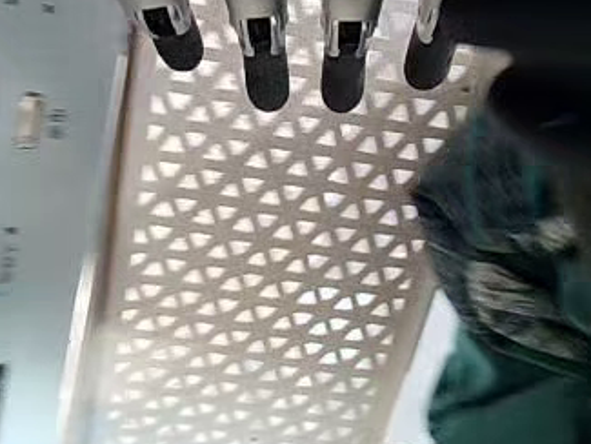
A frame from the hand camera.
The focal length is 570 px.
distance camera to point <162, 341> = 11.1 inches
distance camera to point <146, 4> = 5.1 inches
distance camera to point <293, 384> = 11.7 inches
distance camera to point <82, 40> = 9.6 inches
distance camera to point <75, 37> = 9.5 inches
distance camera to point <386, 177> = 10.5 inches
